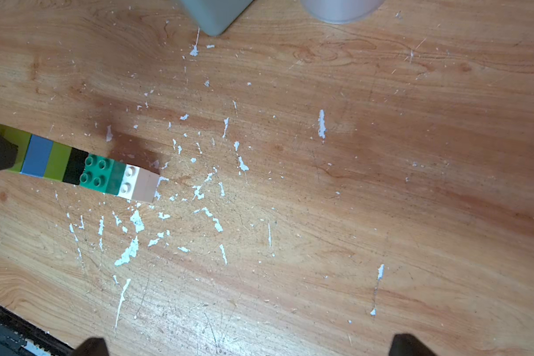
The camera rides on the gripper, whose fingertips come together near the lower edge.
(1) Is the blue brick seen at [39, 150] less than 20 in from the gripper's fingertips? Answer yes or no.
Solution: yes
